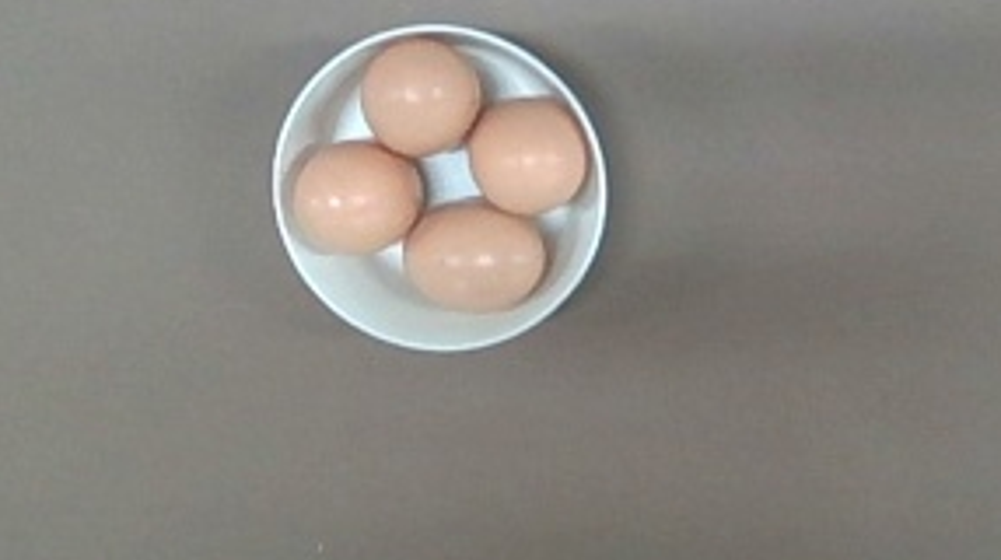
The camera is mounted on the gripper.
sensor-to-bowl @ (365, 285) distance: 19.8 inches.
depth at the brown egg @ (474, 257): 19.0 inches.
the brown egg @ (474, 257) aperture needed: 2.0 inches.
